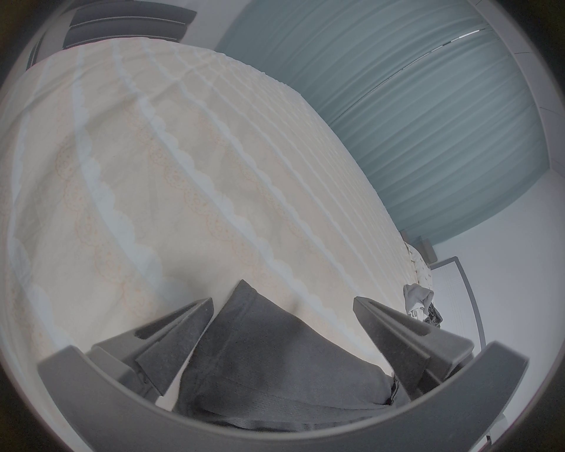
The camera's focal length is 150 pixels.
(1) Judge whether the point at (x=262, y=219) lies more than 0.1 m away from the camera.
Solution: yes
(2) Depth of the point at (x=367, y=197) from the viewer? No need to be exact.
Solution: 0.65 m
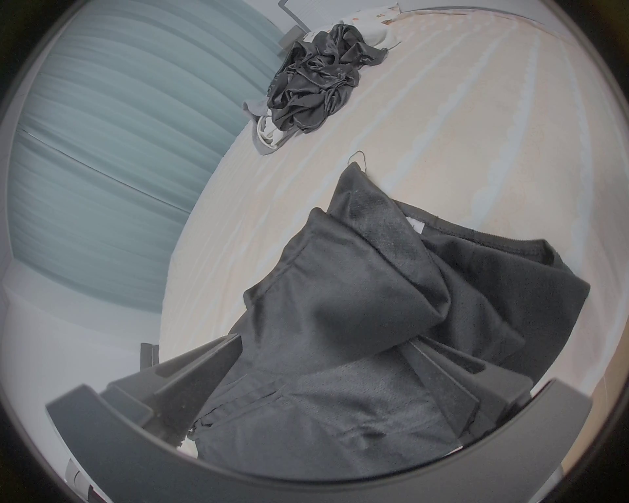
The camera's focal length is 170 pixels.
(3) Judge whether the point at (x=184, y=162) lies more than 2 m away from the camera.
Solution: no
(4) Depth of the point at (x=465, y=234) from the viewer? No need to be exact.
Solution: 0.09 m
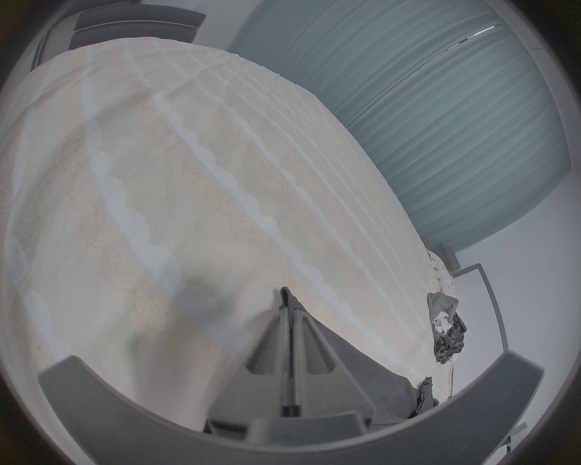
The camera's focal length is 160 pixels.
(5) Judge whether the point at (x=203, y=98) lies more than 0.08 m away from the camera.
Solution: yes
(6) Depth of the point at (x=192, y=285) from the viewer? No need to be exact.
Solution: 0.08 m
